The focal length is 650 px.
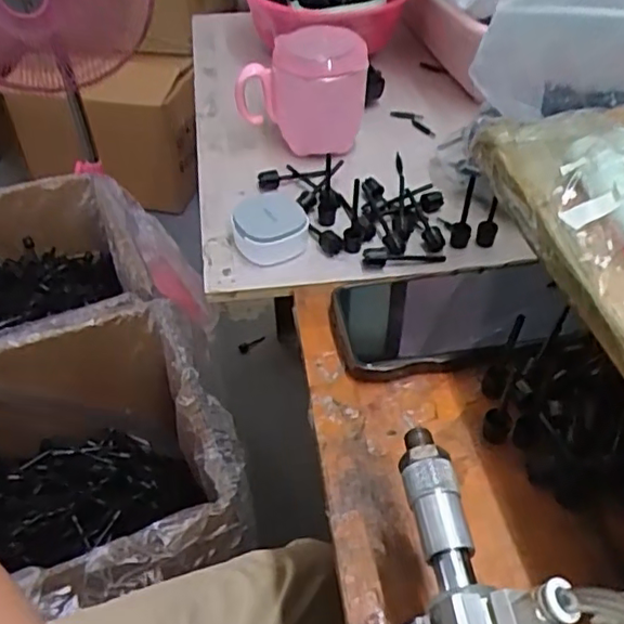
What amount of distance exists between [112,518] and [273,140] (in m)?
0.56

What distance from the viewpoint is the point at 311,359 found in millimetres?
425

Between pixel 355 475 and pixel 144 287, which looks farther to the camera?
pixel 144 287

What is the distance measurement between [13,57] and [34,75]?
0.114 feet

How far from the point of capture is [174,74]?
1.34m

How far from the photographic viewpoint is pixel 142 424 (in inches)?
35.74

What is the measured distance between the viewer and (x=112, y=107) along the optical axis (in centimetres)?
146.2

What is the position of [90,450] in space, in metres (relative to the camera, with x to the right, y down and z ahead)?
(-0.312, 0.194, 0.917)

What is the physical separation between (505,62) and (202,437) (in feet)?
1.55

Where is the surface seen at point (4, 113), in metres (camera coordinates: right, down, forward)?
(-0.772, -0.500, 1.641)

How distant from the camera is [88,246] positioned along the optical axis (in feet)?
3.64

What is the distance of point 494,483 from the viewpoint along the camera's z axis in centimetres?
36.9

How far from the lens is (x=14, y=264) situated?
104.2 cm

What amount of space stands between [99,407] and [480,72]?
66.9 centimetres

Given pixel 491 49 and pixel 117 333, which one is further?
pixel 117 333

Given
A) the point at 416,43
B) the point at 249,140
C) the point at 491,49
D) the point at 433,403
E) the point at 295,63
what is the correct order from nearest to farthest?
the point at 491,49 → the point at 433,403 → the point at 295,63 → the point at 249,140 → the point at 416,43

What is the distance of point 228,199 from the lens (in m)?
0.53

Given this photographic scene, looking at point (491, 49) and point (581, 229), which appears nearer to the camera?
point (581, 229)

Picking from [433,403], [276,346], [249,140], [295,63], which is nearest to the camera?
[433,403]

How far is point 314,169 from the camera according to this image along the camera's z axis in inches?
22.41

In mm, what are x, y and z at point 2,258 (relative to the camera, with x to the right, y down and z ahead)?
(-497, -86, 1049)

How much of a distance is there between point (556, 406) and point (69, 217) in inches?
35.04

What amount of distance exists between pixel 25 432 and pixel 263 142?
0.53 meters
